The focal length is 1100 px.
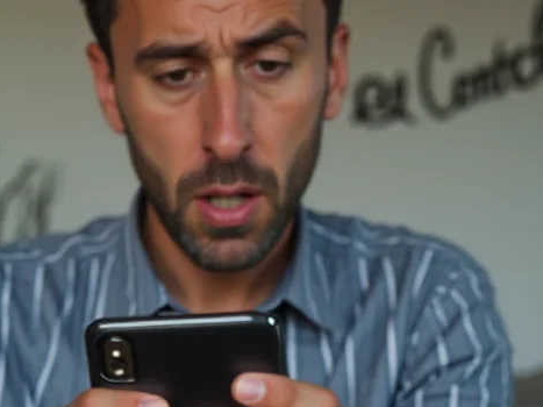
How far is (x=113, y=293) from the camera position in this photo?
1308 millimetres

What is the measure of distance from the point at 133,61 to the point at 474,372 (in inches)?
20.1

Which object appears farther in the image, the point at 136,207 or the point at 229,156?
the point at 136,207

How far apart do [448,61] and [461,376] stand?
4689mm

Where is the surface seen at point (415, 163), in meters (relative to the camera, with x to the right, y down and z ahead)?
(0.76, -0.21, 5.77)

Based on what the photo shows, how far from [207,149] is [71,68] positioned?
15.7 ft

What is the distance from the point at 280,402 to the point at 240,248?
390 mm

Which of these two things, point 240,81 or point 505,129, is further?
point 505,129

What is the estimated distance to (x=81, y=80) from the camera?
5797 mm

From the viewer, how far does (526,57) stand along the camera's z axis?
18.8 feet

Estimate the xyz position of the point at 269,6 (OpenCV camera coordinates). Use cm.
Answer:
(0, -21, 118)

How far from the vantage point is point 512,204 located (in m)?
5.71

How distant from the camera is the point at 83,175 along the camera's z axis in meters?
5.79

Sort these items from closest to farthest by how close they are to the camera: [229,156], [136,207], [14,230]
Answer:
[229,156] < [136,207] < [14,230]

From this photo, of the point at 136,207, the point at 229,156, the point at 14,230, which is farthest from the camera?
the point at 14,230

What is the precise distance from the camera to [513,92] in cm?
573

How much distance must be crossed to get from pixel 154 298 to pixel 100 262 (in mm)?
93

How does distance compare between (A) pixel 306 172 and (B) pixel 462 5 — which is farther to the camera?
(B) pixel 462 5

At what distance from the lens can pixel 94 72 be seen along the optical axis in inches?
53.6

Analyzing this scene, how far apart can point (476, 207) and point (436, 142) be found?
398 mm

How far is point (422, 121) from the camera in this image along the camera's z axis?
578 centimetres

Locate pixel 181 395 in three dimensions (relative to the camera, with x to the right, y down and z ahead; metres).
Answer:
(-0.07, 0.15, 0.87)

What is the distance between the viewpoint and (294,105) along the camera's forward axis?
118cm
